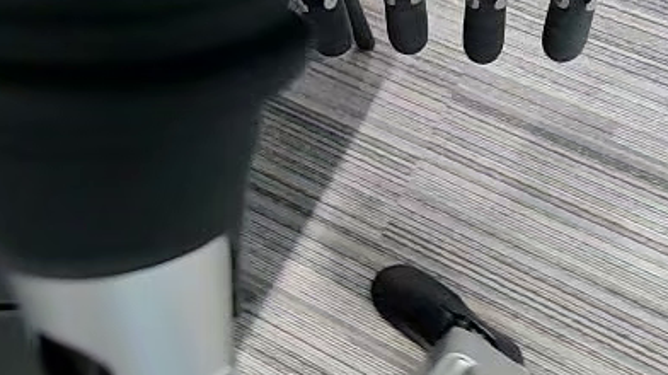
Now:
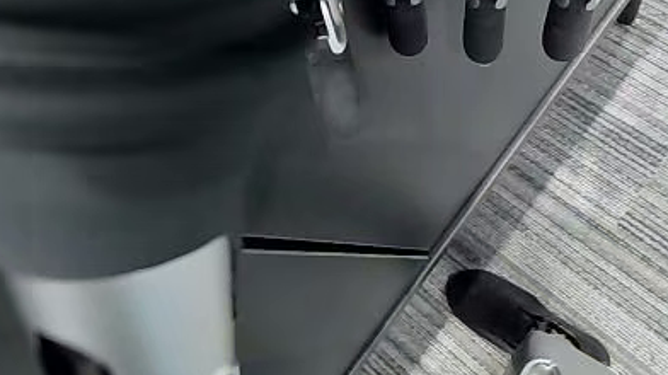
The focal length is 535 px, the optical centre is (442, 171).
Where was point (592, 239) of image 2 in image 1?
[352, 254]
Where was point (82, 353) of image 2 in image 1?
on the gripper
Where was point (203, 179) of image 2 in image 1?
on the gripper
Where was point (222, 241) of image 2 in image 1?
on the gripper
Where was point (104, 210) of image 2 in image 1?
on the gripper
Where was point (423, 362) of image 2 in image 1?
out of view
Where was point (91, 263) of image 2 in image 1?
on the gripper
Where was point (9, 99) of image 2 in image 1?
on the gripper
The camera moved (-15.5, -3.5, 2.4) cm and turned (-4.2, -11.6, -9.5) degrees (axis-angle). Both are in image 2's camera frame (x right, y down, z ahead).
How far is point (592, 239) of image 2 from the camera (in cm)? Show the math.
Same point in image 1: (352, 254)
Lens distortion: small
With the camera's turn undone = (352, 254) rotated by (4.2, 11.6, 9.5) degrees = (452, 207)
Shift in x = 452 - 592 = -140 px
Pixels from centre = 452 - 442 = 10 px
Depth = (focal length * move right - pixels from centre * move ahead) / shift = (535 * (-15.5) - 10 * 2.4) / (-140) = (-8292.5 - 24) / (-140) = -8316.5 / (-140) = 59.4 cm
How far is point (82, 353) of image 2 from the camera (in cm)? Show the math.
Same point in image 1: it moves with the camera, so can't triangulate
Depth ≈ 7.7 cm
